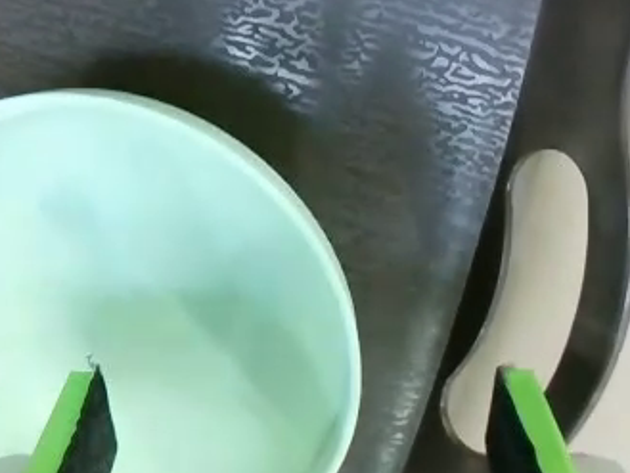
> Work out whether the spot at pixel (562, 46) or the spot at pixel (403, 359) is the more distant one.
spot at pixel (403, 359)
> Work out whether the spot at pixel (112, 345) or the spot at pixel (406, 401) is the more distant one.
spot at pixel (406, 401)
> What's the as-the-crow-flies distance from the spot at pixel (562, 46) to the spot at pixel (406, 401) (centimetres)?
10.9
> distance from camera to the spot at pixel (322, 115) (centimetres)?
17.3
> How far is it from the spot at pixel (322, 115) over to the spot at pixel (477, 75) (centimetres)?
4.0
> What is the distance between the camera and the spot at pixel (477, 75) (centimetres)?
16.8
